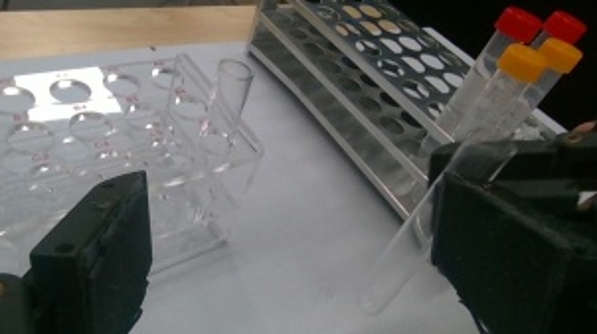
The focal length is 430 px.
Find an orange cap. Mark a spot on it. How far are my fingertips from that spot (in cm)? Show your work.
Where the fingertips would meet: at (286, 201), depth ~ 11.2 cm
Orange cap: at (524, 64), depth ~ 21.1 cm
Ahead = object depth - fingertip depth = 21.1 - 11.2 = 9.9 cm
Right of the fingertips ~ 12.7 cm
Down from the fingertips ~ -6.6 cm
Distance = sqrt(ahead**2 + right**2 + down**2) = sqrt(9.9**2 + 12.7**2 + (-6.6)**2) = 17.4 cm
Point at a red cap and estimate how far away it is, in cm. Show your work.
Position in the image: (518, 24)
Edge pixels: (501, 16), (535, 32)
Size in the image = sqrt((535 - 501)**2 + (32 - 16)**2) = 38 px
Real size ~ 2.0 cm
Depth = focal length * real size / size in the image = 430 * 2.0 / 38 = 22.6 cm
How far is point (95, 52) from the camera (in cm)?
33.6
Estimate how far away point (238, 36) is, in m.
0.45
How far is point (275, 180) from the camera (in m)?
0.29
